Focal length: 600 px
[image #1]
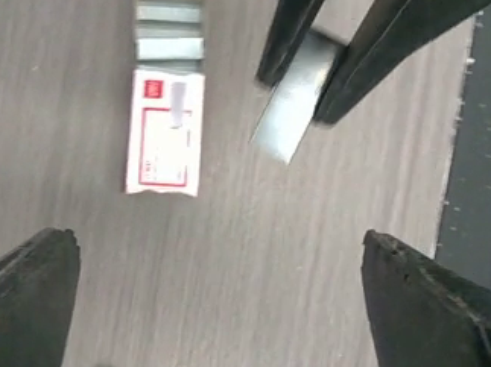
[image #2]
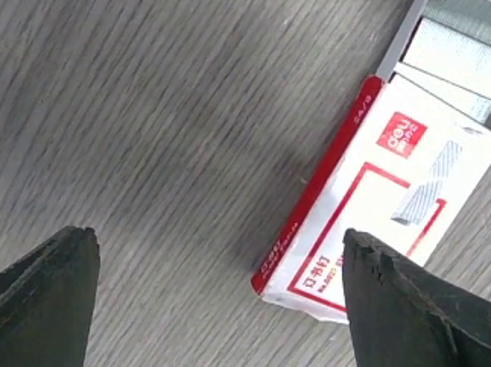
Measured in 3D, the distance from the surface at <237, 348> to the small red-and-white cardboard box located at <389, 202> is 6.7 cm.
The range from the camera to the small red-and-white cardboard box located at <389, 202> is 16.1 cm.
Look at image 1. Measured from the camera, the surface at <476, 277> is 37.3 cm away.
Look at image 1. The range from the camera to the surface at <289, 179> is 35.1 cm.
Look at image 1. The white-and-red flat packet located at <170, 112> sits 32.6 cm from the camera.
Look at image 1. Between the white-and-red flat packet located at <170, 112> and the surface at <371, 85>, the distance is 19.5 cm.
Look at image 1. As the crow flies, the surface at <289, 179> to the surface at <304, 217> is 2.4 cm.
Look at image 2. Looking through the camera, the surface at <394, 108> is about 15.1 cm away.
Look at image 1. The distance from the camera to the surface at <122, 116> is 33.3 cm.
